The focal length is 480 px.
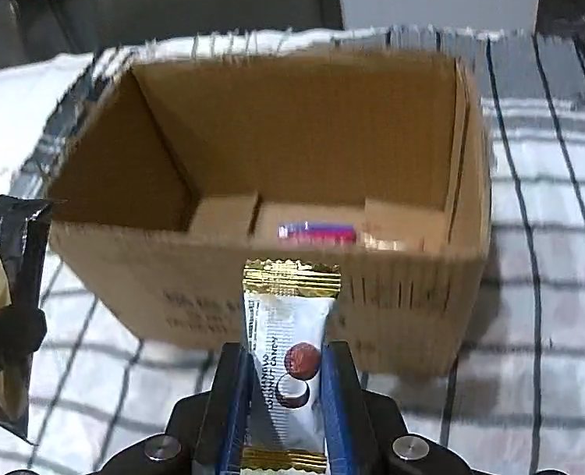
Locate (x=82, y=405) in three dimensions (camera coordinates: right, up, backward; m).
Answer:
(-0.162, -0.131, -0.332)

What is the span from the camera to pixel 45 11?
1.609 meters

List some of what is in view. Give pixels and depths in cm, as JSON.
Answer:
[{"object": "white bar", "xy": [286, 352], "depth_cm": 11.9}, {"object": "open box", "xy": [290, 138], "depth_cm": 34.5}]

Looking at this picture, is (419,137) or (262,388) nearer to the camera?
(262,388)

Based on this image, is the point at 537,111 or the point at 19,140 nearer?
the point at 537,111

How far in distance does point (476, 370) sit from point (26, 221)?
282 mm

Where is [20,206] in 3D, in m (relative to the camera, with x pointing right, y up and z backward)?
(-0.098, 0.011, -0.153)

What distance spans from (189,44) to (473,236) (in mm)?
537

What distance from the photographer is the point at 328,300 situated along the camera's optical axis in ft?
0.410

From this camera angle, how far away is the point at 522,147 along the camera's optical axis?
1.336 ft

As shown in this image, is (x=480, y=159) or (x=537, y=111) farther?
(x=537, y=111)

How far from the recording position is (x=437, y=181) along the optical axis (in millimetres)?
348

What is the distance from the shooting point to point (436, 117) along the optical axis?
0.301m

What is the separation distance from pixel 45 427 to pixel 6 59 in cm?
71.0

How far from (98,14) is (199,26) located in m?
0.186

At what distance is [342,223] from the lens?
0.383 metres

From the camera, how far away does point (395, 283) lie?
0.203 metres

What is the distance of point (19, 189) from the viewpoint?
50.3 cm
